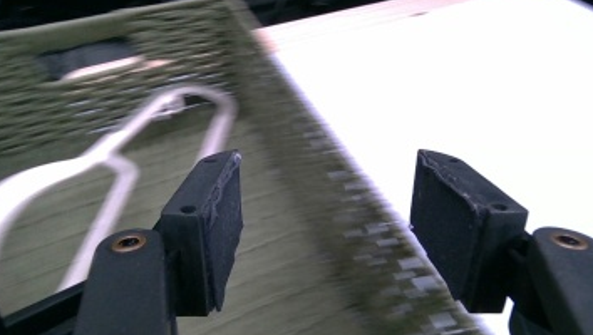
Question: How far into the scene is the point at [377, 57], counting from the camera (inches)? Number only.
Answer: 19.1

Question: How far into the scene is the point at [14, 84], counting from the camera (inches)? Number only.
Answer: 12.2

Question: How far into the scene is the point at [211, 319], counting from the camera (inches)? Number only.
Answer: 10.0

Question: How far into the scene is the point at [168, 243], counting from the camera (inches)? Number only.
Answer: 3.1

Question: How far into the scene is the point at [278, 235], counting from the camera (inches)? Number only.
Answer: 11.8

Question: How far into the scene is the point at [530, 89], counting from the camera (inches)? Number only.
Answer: 17.7

